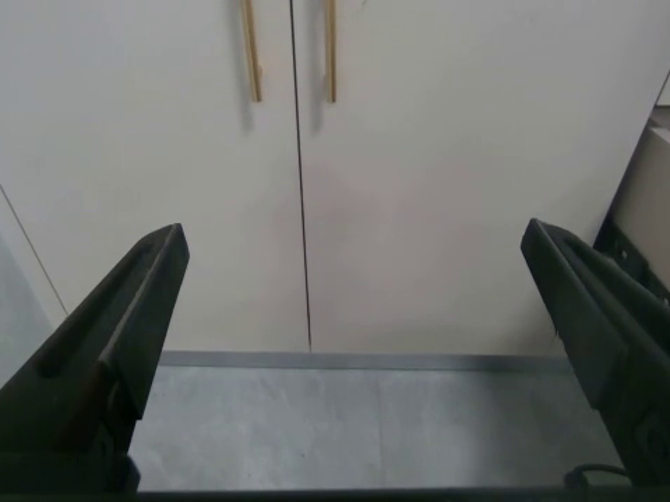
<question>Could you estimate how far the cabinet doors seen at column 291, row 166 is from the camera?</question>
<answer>51.7 cm.</answer>
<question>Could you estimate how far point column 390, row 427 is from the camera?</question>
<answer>75.3 cm.</answer>
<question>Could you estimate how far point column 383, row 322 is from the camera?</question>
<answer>68.5 cm.</answer>
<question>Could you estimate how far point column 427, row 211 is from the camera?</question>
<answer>55.4 cm.</answer>
